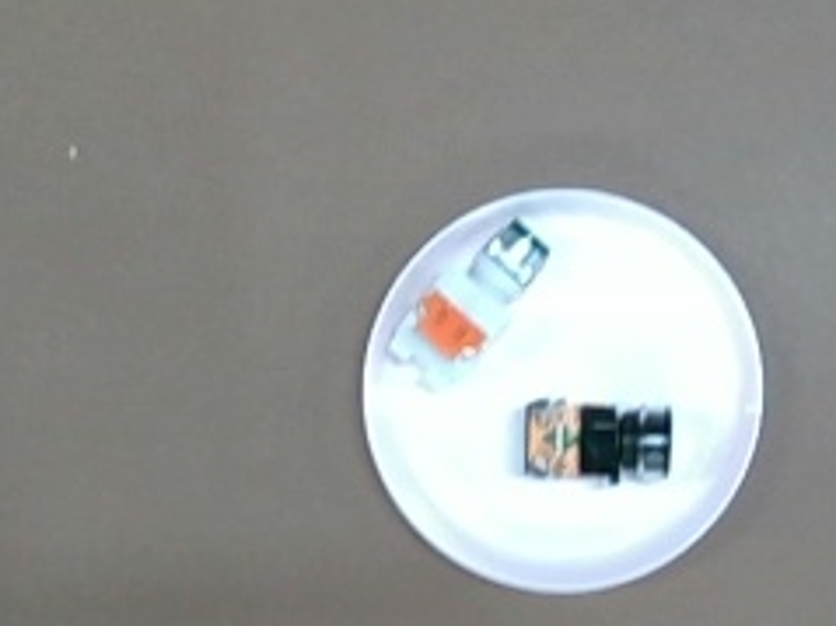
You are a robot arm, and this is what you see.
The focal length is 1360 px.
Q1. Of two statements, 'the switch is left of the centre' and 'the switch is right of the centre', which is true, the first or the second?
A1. the second

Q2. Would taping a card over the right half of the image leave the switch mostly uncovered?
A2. no

